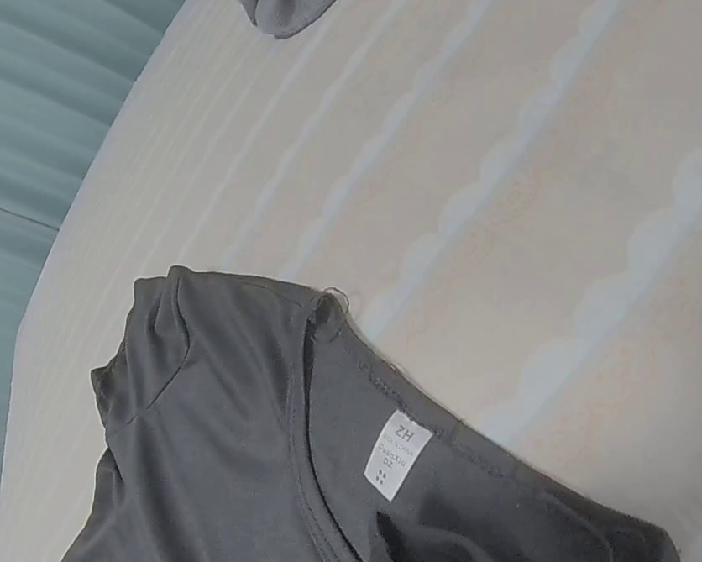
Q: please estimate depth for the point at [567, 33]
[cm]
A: 19.1
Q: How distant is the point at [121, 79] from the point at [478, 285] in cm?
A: 152.1
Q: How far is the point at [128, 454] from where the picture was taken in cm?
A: 27.3
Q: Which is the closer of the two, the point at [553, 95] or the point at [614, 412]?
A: point at [614, 412]
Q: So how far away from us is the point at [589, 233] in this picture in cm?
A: 15.2
